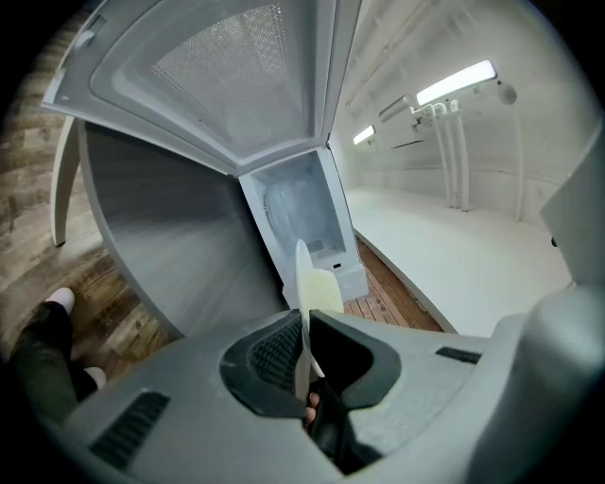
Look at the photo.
Q1. For this image, determine the depth of the spot at pixel x=386, y=276. Tell me briefly.
A1. 110.2 cm or so.

Q2. Camera-to-spot at pixel x=260, y=267 range? Tell me briefly.
A2. About 35.6 cm.

Q3. Which is more close to camera, the spot at pixel x=271, y=235 or the spot at pixel x=232, y=155? Answer in a sentence.
A3. That's the spot at pixel x=232, y=155.

Q4. So which is further, the spot at pixel x=354, y=238 or the spot at pixel x=374, y=264? Answer in a sentence.
A4. The more distant is the spot at pixel x=374, y=264.

Q5. Please estimate how far the spot at pixel x=354, y=238 lies from the spot at pixel x=350, y=232. Tell me briefly.
A5. Just about 2.3 cm.

Q6. Work out how far the spot at pixel x=350, y=232 is from the camera's viewpoint. Tell me briefly.
A6. 38.2 cm or so.

